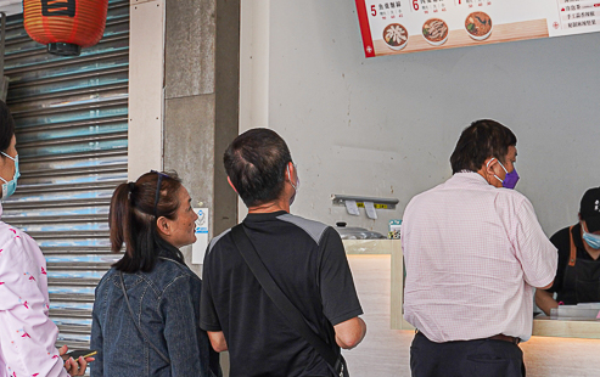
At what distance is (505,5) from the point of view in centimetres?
427

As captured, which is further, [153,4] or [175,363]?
[153,4]

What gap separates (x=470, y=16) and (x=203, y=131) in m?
1.34

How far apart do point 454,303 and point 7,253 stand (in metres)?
1.74

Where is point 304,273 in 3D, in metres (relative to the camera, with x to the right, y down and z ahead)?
(0.01, 0.24, 2.83)

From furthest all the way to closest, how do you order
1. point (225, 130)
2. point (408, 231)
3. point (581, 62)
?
point (581, 62) → point (225, 130) → point (408, 231)

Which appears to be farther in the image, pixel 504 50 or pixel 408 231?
pixel 504 50

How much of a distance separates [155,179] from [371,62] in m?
2.21

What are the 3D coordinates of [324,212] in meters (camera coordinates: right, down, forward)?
(0.12, 0.12, 4.87)

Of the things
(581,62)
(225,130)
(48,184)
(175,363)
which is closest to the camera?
(175,363)

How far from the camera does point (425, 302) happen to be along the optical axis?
3.62 metres

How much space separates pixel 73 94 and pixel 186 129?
1052mm

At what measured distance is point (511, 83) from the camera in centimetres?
610

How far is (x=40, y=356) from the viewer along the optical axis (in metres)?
2.30

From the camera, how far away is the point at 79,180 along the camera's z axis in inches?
217

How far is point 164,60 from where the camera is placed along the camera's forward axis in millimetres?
4958

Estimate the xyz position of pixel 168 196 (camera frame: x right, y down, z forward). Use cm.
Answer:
(-42, 3, 325)

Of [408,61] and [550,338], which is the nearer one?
[550,338]

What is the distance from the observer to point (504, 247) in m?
3.48

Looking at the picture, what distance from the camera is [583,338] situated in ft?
12.1

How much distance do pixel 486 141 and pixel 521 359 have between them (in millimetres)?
809

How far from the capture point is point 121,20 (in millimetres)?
5324

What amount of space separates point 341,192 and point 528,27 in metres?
1.29
